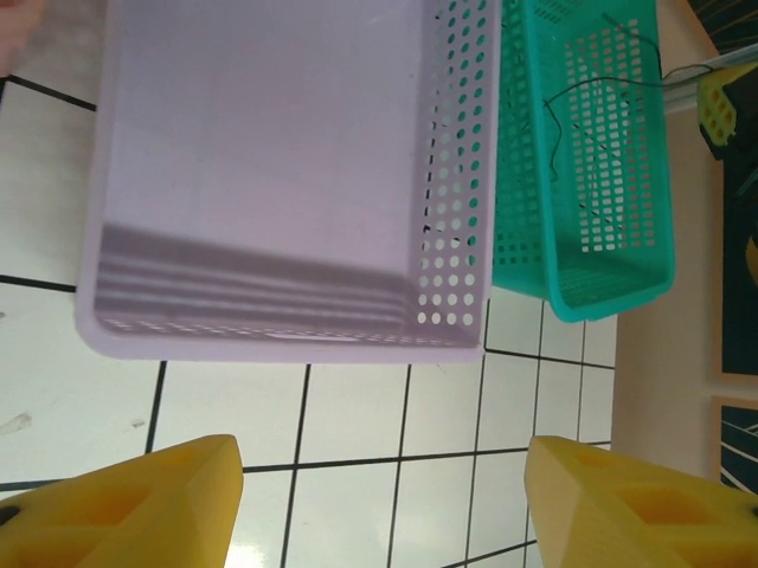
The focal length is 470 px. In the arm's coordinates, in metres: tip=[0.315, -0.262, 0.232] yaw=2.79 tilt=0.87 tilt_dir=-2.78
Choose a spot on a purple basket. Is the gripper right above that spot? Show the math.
Purple basket: pixel (272, 178)
Going straight down, the gripper lands at: (116, 366)
Gap right in the image ~ 0.092 m
Gap up in the image ~ 0.122 m
Image right, in the arm's axes = (cos(yaw), sin(yaw)) = (cos(2.79), sin(2.79)) = (-0.939, 0.344)
Image up, in the arm's axes = (-sin(yaw), cos(yaw)) = (-0.344, -0.939)
Move = gap right * image right + gap up * image up = 0.092 * (-0.939, 0.344) + 0.122 * (-0.344, -0.939) = (-0.128, -0.083) m
Goal = tip + move = (0.315, -0.262) + (-0.128, -0.083) = (0.187, -0.345) m
Length of the move = sqrt((-0.128)**2 + (-0.083)**2) = 0.153 m
Lined up (within 0.02 m)? 0.153 >= 0.02, so no
